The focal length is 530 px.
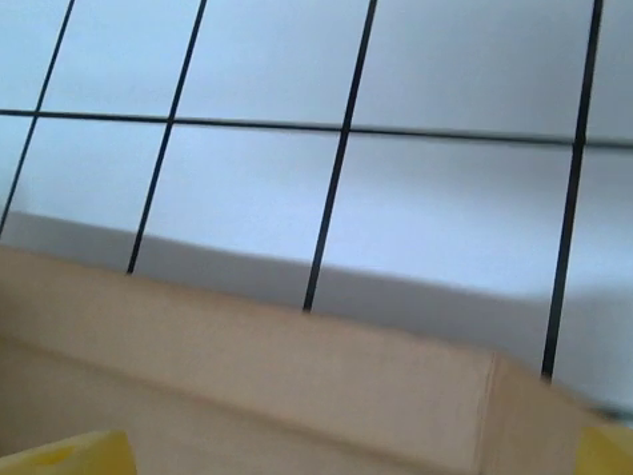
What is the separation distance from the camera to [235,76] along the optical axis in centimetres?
27.6

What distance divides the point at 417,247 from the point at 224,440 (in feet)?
0.388

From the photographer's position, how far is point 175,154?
10.95 inches

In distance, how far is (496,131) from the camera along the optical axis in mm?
219

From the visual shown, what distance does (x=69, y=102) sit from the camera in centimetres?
31.7

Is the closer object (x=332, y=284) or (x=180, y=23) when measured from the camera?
(x=332, y=284)

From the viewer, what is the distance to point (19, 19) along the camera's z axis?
0.354 m

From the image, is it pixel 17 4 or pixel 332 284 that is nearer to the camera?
pixel 332 284

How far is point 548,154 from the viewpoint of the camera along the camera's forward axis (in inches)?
8.20

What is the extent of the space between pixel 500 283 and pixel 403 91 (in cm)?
9.7

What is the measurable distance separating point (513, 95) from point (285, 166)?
0.106 m

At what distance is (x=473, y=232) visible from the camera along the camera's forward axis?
211mm

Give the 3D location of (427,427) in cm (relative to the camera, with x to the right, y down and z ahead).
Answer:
(4.3, 7.3, 19.8)

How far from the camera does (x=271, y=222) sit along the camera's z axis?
0.810 feet

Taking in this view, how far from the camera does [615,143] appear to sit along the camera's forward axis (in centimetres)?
20.0

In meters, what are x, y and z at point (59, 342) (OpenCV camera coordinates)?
(-0.132, 0.054, 0.274)

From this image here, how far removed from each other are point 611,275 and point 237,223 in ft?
0.529

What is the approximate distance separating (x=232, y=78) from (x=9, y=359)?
0.624 ft

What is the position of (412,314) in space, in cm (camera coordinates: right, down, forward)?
(3.9, 3.1, 21.2)

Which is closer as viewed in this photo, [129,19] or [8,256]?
[8,256]

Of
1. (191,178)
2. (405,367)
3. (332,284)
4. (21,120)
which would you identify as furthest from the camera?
(21,120)

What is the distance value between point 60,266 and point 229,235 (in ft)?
0.314

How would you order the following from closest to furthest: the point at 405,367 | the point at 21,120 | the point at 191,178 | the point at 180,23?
the point at 405,367 < the point at 191,178 < the point at 180,23 < the point at 21,120
